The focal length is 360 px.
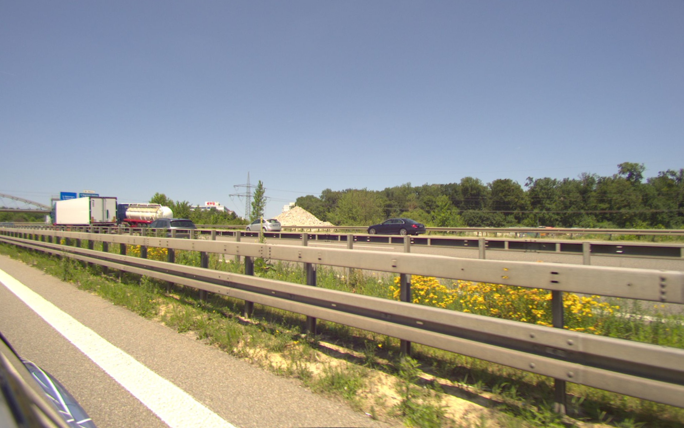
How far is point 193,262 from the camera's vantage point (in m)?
10.0

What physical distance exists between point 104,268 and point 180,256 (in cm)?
268

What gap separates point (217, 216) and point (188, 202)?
14.9 metres

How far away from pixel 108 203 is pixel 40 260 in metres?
28.0

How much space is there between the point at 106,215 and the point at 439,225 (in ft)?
109

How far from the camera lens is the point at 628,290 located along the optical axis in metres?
2.21

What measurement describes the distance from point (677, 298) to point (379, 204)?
7099 centimetres

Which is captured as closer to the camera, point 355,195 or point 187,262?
point 187,262

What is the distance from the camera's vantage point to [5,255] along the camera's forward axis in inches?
609

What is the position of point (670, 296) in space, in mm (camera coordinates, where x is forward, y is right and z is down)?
(2101, 1977, 483)

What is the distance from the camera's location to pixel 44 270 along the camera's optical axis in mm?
10175

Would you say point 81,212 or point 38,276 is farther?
point 81,212

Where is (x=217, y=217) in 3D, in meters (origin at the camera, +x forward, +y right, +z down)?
(66.05, -22.20, 0.86)

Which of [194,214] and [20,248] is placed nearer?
[20,248]

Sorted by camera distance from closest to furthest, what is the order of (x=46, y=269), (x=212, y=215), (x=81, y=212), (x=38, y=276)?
(x=38, y=276) → (x=46, y=269) → (x=81, y=212) → (x=212, y=215)

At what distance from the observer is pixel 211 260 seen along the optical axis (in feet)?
32.5

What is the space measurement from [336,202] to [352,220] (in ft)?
19.8

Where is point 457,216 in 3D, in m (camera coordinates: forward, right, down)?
(49.76, 16.97, 0.46)

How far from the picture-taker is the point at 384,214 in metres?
72.6

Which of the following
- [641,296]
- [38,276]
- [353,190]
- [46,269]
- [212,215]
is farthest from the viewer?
[353,190]

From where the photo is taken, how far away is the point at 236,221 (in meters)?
59.4

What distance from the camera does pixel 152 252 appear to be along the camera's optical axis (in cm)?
1107

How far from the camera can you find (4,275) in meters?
9.55
